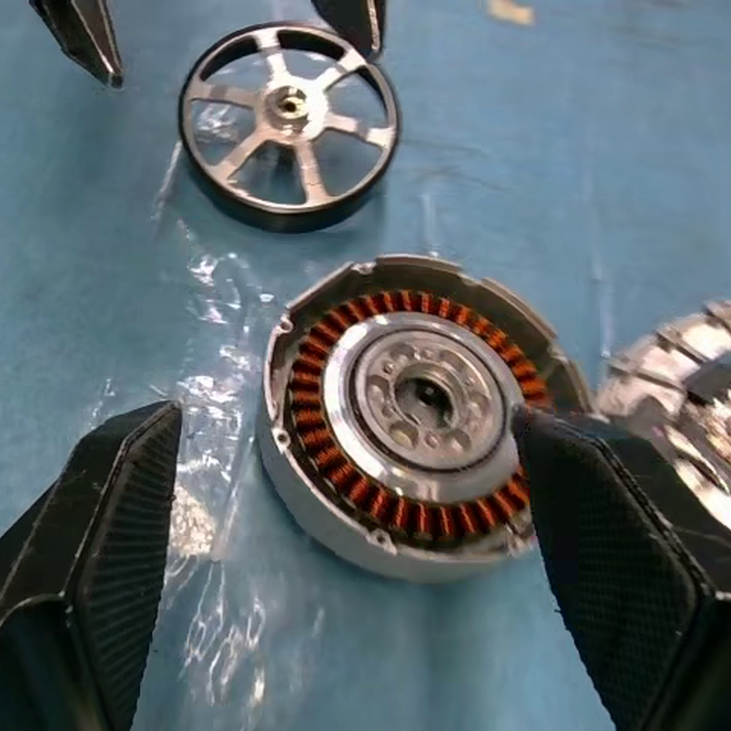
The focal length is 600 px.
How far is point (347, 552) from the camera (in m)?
0.15
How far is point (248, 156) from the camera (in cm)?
21.8
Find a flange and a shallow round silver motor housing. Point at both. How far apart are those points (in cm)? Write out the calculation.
Flange: pixel (294, 110), depth ≈ 21.5 cm
Shallow round silver motor housing: pixel (402, 361), depth ≈ 16.7 cm
Difference across the image ≈ 9.5 cm
Depth difference = 21.5 − 16.7 = 4.8 cm
Total distance = √(difference across the image² + depth difference²) = √(9.5² + 4.8²) = 10.6 cm
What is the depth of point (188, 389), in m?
0.18
